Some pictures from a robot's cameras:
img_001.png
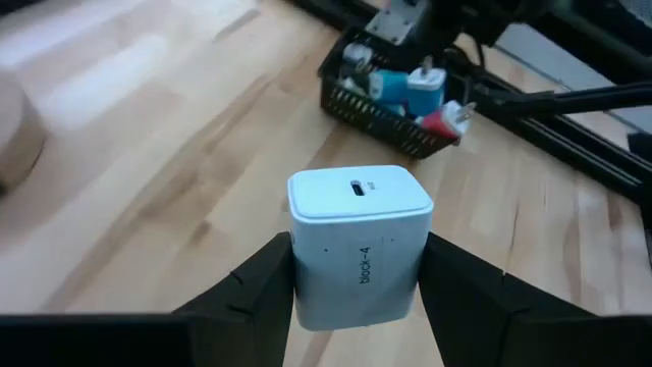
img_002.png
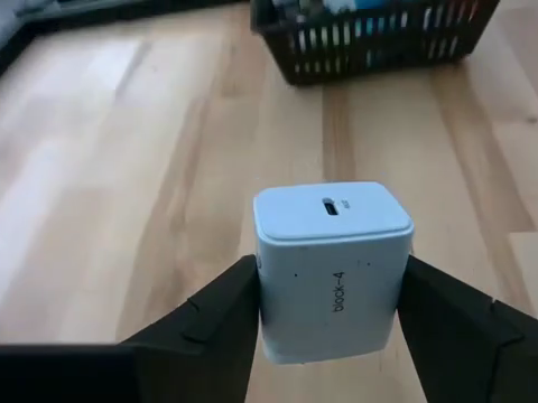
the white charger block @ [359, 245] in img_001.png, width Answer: 35 mm.
